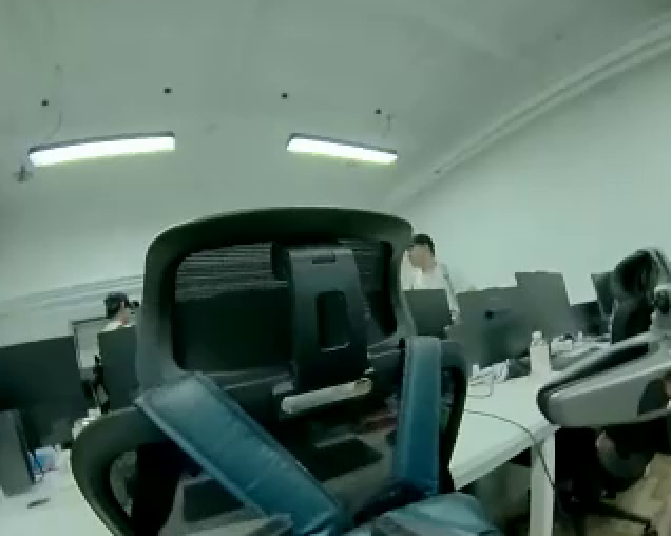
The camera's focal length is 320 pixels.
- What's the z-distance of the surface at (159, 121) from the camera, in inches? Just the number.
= 106.5
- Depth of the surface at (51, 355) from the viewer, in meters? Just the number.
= 0.810
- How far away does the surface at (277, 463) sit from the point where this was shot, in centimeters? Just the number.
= 23.3
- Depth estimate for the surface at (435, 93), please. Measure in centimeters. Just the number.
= 316.6
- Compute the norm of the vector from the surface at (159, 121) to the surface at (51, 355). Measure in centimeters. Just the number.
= 255.7
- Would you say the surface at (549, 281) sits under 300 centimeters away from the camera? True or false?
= True
